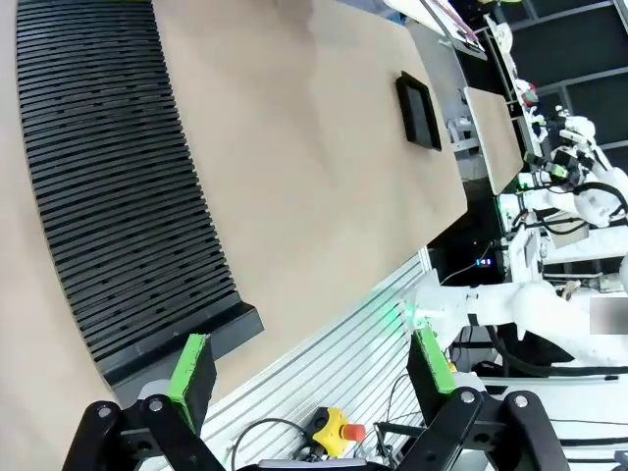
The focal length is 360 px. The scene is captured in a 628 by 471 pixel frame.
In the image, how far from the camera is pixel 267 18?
0.518 meters

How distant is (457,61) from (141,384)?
5.160 m

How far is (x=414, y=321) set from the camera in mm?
964

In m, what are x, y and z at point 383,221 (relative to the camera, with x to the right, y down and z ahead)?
(0.132, -0.037, 0.668)

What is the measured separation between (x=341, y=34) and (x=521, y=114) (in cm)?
394.4

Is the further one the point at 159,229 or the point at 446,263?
the point at 446,263

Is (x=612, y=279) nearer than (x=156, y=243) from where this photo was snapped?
No

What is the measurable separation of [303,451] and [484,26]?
458.3cm

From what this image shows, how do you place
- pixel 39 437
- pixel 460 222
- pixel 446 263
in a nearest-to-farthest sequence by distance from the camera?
pixel 39 437 → pixel 460 222 → pixel 446 263

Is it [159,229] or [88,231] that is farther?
[159,229]

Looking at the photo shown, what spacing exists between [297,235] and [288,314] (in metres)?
0.112

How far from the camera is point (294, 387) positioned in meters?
0.653

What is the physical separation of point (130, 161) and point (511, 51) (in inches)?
191.68

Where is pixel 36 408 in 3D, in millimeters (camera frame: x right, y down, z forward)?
(-252, 153, 227)

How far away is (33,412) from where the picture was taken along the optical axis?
8.78 inches

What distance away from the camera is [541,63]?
3427mm

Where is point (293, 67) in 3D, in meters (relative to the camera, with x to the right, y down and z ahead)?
(-0.033, -0.290, 0.547)

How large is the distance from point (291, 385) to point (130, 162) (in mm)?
505

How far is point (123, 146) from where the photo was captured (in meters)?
0.319

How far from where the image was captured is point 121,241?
12.15 inches

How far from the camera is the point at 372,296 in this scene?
861 millimetres

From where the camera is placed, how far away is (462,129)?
87.20 inches

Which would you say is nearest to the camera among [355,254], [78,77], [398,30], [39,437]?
[39,437]
